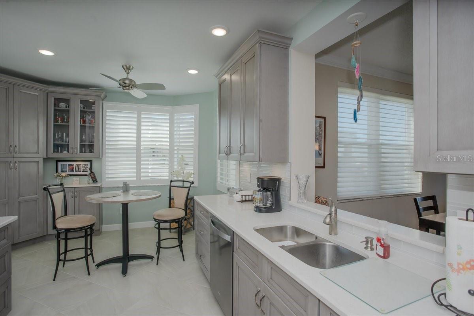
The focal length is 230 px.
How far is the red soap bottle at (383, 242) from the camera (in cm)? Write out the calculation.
Edge pixels: (382, 220), (382, 258)
True size ≈ 20.1 cm
Apparent size = 258 - 220 = 38 px
Distance = focal length × true size / apparent size = 230 × 20.1 / 38 = 121.7 cm
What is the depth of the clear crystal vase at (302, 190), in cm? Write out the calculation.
Edge pixels: (302, 174), (301, 202)
True size ≈ 26.0 cm
Apparent size = √((302 - 301)² + (202 - 174)²) = 28 px
Distance = focal length × true size / apparent size = 230 × 26.0 / 28 = 213.6 cm
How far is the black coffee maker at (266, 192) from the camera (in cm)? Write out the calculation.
Edge pixels: (268, 176), (268, 213)
True size ≈ 34.8 cm
Apparent size = 213 - 176 = 37 px
Distance = focal length × true size / apparent size = 230 × 34.8 / 37 = 216.3 cm
